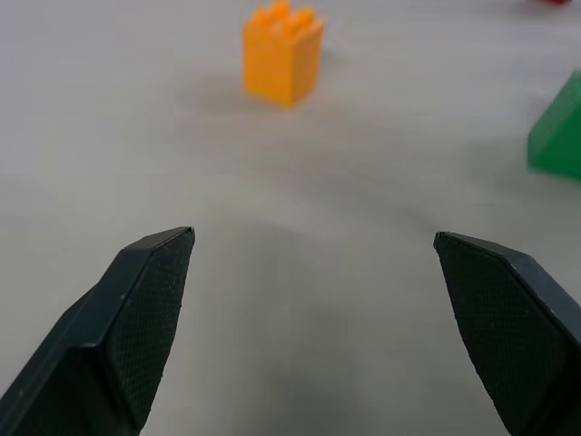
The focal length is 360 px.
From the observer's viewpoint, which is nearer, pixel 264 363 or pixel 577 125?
pixel 264 363

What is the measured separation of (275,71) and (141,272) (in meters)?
0.15

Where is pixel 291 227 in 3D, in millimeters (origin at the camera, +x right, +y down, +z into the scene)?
(0, 3, 125)

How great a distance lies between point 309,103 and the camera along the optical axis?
7.47 inches

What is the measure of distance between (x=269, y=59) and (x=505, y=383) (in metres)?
0.17

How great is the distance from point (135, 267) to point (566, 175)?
183mm

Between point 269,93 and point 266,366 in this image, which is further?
point 269,93

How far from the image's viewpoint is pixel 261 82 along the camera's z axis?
193 mm

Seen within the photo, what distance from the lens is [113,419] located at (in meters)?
0.06

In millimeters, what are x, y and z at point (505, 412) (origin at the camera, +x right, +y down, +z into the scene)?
(41, 37, 68)

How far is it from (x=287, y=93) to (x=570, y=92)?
5.38 inches

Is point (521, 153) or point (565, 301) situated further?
point (521, 153)

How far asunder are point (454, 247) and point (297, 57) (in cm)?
13.2

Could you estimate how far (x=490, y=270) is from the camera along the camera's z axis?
0.245 feet

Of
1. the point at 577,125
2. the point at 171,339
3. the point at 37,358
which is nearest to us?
the point at 37,358

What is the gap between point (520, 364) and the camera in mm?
65

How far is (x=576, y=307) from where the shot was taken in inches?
2.43

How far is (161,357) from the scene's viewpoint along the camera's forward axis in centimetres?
7.5

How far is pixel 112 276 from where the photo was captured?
0.07m

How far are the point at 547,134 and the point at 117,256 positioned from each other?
18.6 cm

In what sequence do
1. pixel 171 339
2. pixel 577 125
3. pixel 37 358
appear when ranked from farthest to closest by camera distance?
pixel 577 125, pixel 171 339, pixel 37 358

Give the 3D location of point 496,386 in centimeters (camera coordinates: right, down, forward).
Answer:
(4.1, 3.4, 7.1)

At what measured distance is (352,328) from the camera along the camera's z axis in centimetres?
10.1
